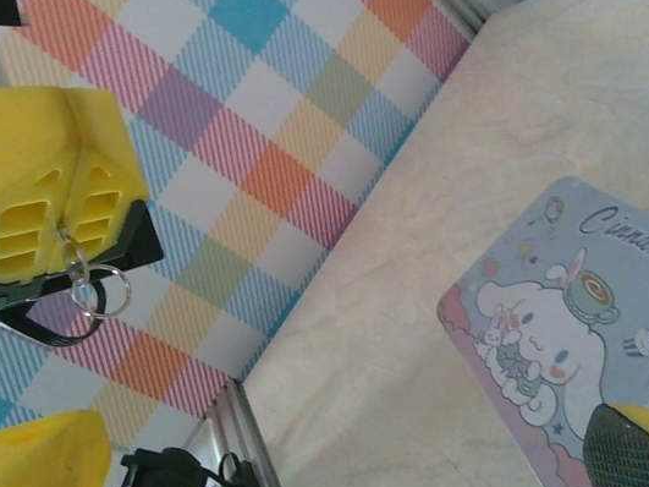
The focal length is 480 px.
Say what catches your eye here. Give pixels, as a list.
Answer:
- ring [103, 293]

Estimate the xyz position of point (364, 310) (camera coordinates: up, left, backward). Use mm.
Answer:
(-79, -48, -567)

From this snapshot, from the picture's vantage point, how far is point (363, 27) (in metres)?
0.768

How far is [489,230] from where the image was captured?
465mm

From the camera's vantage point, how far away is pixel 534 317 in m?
0.268

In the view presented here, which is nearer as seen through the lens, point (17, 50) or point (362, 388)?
point (362, 388)

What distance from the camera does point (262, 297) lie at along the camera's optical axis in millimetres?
784

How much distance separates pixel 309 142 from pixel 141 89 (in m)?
0.255

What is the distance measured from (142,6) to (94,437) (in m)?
0.703

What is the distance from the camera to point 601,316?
23.4cm

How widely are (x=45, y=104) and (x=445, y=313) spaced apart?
278 mm

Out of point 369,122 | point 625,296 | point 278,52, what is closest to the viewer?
point 625,296

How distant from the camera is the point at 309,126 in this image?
2.509ft

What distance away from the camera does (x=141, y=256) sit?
0.192 metres

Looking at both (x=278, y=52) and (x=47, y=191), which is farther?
(x=278, y=52)

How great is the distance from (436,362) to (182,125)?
498 millimetres

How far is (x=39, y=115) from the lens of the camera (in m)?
0.110

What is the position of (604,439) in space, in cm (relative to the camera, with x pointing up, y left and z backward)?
(-3.6, -5.2, -8.6)
